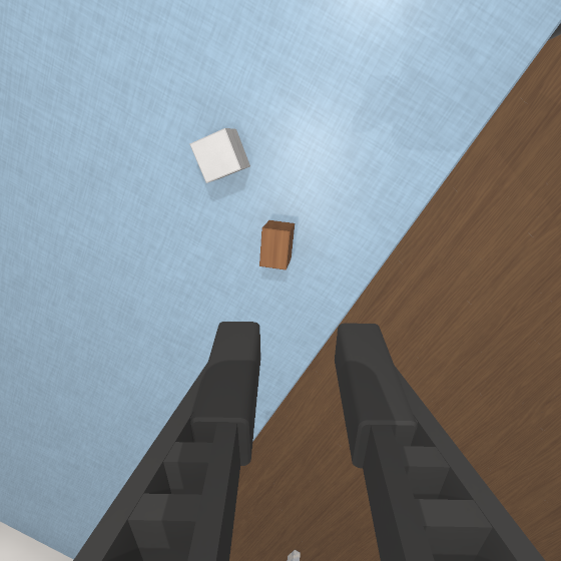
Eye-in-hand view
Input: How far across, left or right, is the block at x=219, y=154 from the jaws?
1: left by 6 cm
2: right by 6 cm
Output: 1
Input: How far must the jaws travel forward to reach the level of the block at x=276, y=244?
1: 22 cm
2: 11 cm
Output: 1
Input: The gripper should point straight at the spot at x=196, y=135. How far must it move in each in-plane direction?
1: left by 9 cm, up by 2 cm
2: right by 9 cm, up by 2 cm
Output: 1
